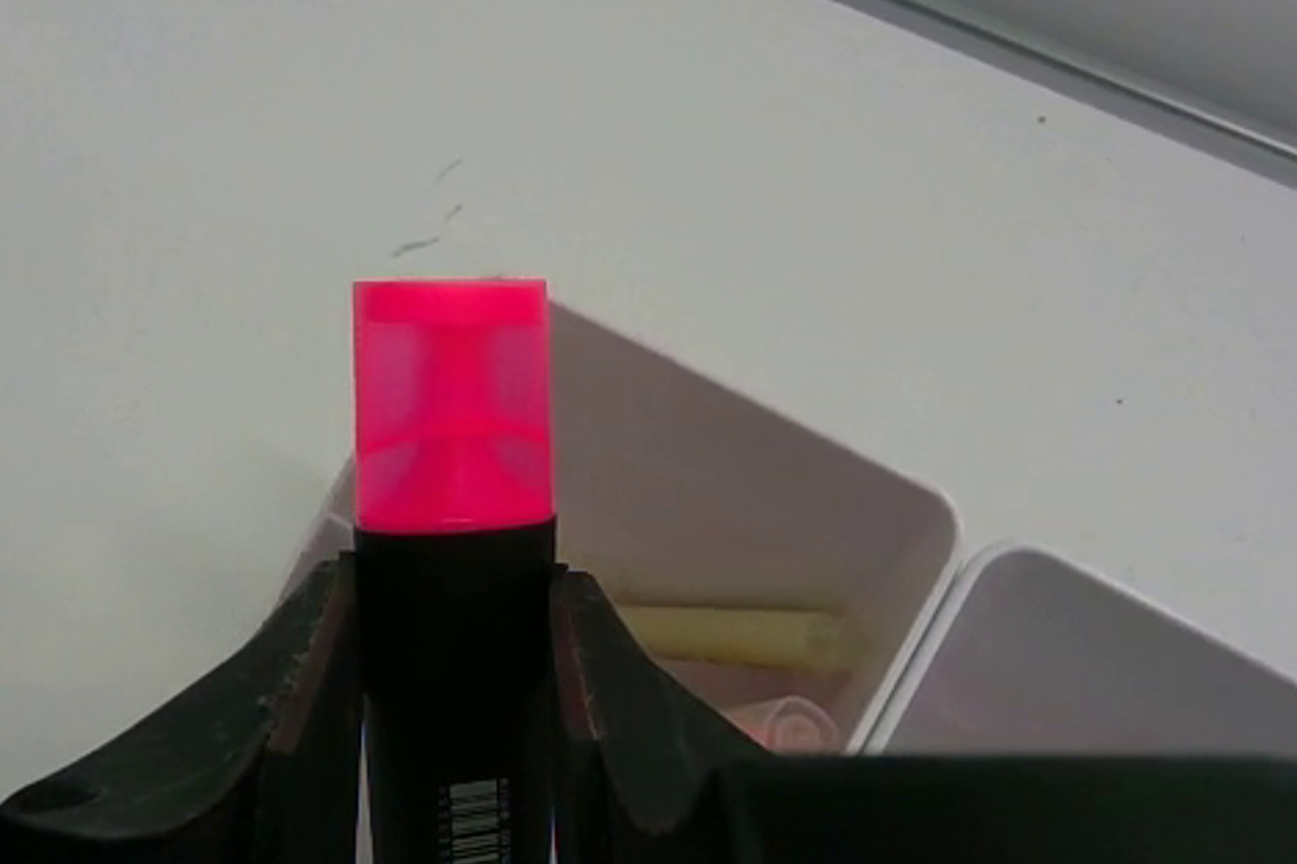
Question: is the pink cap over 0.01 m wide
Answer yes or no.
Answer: Yes.

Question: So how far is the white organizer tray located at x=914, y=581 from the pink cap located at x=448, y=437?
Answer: 0.084 m.

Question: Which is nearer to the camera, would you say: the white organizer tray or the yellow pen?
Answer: The white organizer tray.

